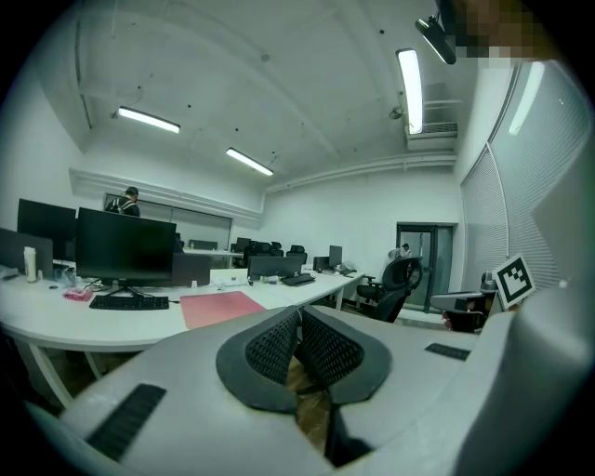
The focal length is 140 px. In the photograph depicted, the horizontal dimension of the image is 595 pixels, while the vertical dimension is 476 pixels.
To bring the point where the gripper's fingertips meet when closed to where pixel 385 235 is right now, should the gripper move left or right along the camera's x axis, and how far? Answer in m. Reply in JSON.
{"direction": "right", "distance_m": 1.708}

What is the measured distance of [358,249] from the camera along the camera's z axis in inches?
108.96

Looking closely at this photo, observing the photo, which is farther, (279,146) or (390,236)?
(279,146)

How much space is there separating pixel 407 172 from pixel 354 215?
145.1 cm

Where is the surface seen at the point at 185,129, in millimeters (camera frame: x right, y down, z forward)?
(-2404, -2311, 2085)

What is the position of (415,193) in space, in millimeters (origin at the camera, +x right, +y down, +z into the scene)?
(2273, -833, 2179)

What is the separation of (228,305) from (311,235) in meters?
2.899

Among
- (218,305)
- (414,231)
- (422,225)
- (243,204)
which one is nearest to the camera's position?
(218,305)

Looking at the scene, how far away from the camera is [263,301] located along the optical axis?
2.941ft

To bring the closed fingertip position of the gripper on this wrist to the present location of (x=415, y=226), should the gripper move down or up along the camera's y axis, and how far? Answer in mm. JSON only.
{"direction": "up", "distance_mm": 253}

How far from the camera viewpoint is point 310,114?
205.4cm

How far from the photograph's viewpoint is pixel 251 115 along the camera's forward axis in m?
2.076

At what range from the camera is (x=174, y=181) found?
2643 millimetres

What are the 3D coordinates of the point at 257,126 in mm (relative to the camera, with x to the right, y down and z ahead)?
(-815, -2235, 2360)

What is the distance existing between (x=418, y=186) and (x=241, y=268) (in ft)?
14.880

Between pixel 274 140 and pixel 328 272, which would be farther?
pixel 274 140

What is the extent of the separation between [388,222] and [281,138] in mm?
2851

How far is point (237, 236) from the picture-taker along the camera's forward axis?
4.247 meters

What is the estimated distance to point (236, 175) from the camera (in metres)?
3.903

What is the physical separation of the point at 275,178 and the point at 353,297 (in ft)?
13.284

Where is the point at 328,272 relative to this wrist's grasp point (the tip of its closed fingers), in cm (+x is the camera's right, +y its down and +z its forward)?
(50.4, 53.6, 211.1)

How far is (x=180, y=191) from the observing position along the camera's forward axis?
251.7 cm

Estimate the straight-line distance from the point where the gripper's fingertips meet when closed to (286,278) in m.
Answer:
1.447

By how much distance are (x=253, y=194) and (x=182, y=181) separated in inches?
84.37

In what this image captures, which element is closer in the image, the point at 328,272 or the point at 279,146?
the point at 328,272

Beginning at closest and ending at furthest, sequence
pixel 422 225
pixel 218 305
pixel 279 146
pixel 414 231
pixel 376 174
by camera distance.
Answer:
pixel 218 305 < pixel 422 225 < pixel 414 231 < pixel 376 174 < pixel 279 146

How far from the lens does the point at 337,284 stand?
59.96 inches
